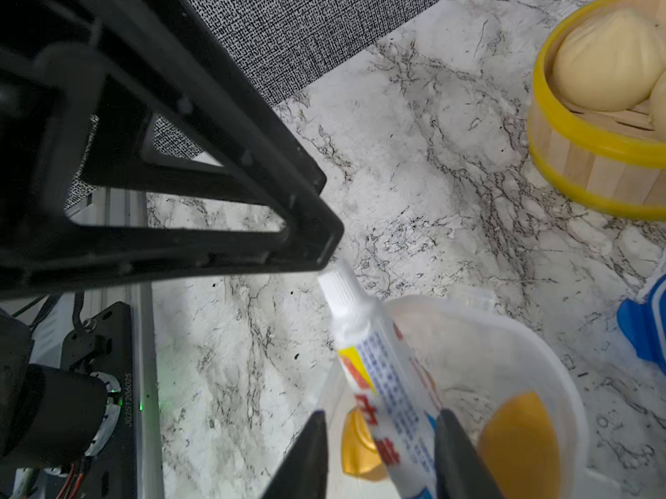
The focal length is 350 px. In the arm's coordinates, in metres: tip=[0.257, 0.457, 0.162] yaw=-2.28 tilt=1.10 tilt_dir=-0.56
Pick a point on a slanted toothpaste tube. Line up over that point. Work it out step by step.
Slanted toothpaste tube: pixel (369, 359)
Where the gripper would land: (390, 436)
Gap right in the image ≈ -0.004 m
Gap up in the image ≈ 0.018 m
Image right, in the arm's axes = (cos(yaw), sin(yaw)) = (cos(-2.28), sin(-2.28)) = (-0.651, -0.759)
Image up, in the arm's axes = (-sin(yaw), cos(yaw)) = (0.759, -0.651)
Move = gap right × image right + gap up × image up = -0.004 × (-0.651, -0.759) + 0.018 × (0.759, -0.651) = (0.016, -0.009) m
Target = tip + move = (0.257, 0.457) + (0.016, -0.009) = (0.273, 0.448) m
Length of the move = √(0.016² + (-0.009)²) = 0.018 m
Lined up before moving (within 0.02 m)? 0.018 < 0.02, so yes
